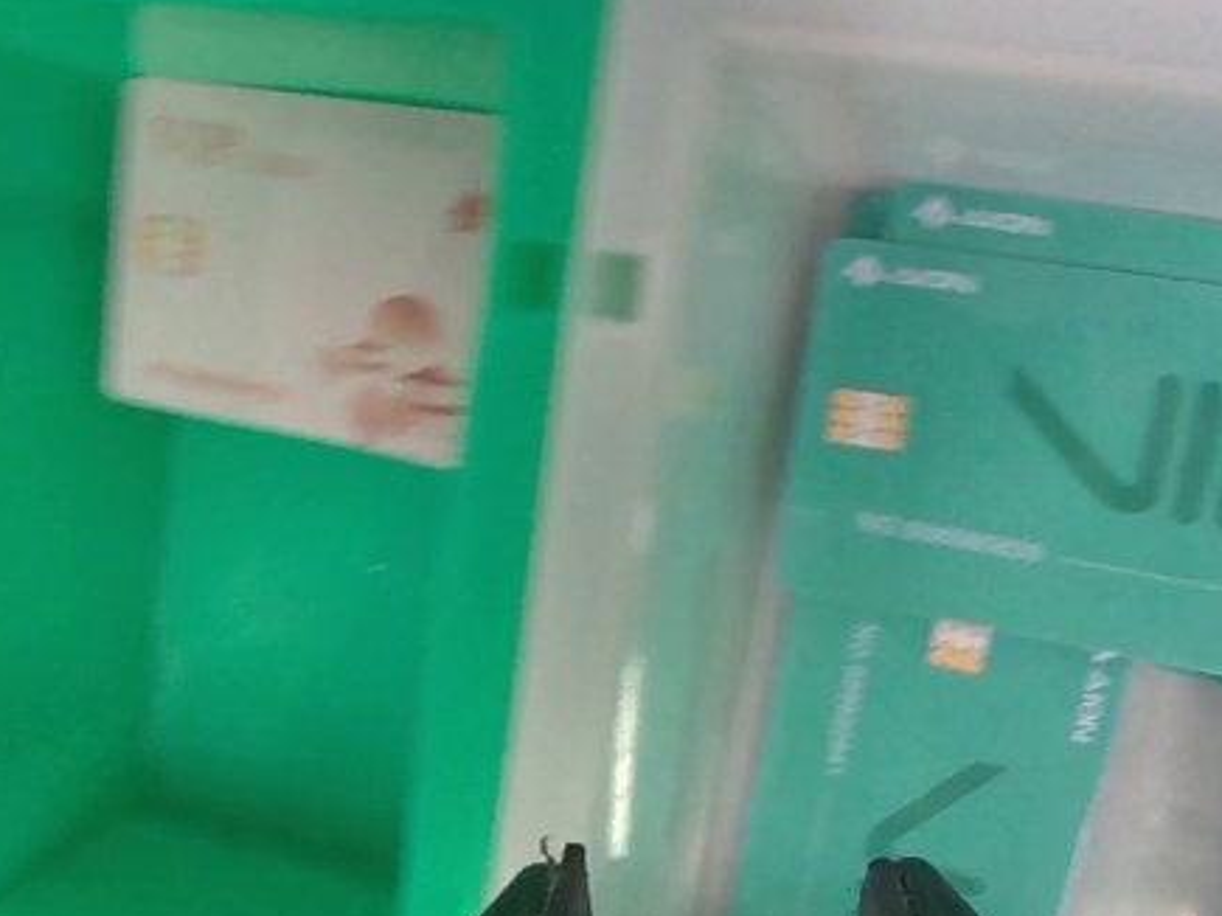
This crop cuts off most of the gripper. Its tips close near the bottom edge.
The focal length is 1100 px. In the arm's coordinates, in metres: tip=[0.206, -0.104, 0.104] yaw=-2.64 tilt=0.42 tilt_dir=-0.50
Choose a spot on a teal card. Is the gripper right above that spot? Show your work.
Teal card: pixel (939, 740)
Spot straight below the gripper: (844, 689)
Error right in the picture ≈ 0.014 m
Error up in the picture ≈ -0.008 m
Picture right, in the arm's axes = (cos(yaw), sin(yaw)) = (cos(-2.64), sin(-2.64)) = (-0.877, -0.481)
Picture up, in the arm's axes = (-sin(yaw), cos(yaw)) = (0.481, -0.877)
Move = error right * picture right + error up * picture up = 0.014 * (-0.877, -0.481) + (-0.008) * (0.481, -0.877) = (-0.016, 0.000) m
New position = tip + move = (0.206, -0.104) + (-0.016, 0.000) = (0.190, -0.104) m
Distance to move = sqrt((-0.016)^2 + 0.000^2) = 0.016 m
Lined up (within 0.02 m)? 0.016 < 0.02, so yes
